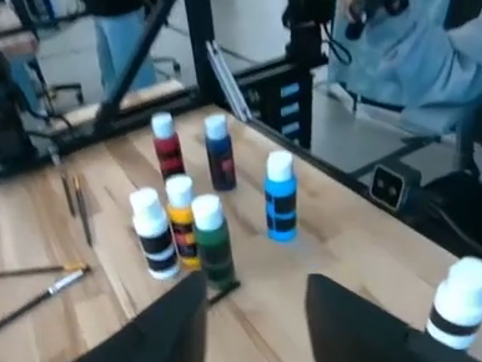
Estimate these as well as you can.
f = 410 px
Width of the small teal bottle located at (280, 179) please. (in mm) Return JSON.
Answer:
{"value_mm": 33}
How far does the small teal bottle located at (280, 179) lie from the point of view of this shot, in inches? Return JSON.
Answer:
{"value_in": 16.2}
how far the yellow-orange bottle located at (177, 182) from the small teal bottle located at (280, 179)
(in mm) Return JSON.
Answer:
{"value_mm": 104}
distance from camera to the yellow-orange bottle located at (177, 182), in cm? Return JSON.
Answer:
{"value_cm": 39.7}
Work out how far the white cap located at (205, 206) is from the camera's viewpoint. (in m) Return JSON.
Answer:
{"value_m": 0.362}
